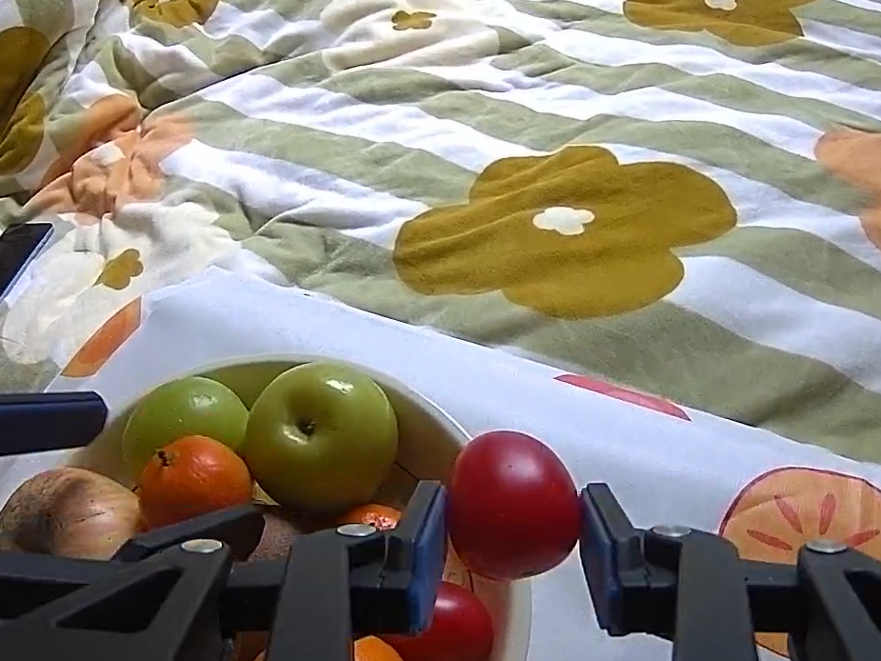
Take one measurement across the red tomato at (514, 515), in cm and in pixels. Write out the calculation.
True span: about 3.0 cm
Endpoints: (514, 431), (514, 578)
Span in pixels = 578 - 431 = 147 px
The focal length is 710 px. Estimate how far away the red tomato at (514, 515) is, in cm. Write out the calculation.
Distance from the camera = focal length * true span / span in pixels = 710 * 3.0 / 147 = 14.5 cm
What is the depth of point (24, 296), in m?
0.61
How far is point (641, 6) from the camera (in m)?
0.92
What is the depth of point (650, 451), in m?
0.27
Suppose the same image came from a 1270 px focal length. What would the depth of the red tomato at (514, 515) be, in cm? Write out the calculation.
Distance from the camera = focal length * true span / span in pixels = 1270 * 3.0 / 147 = 25.9 cm
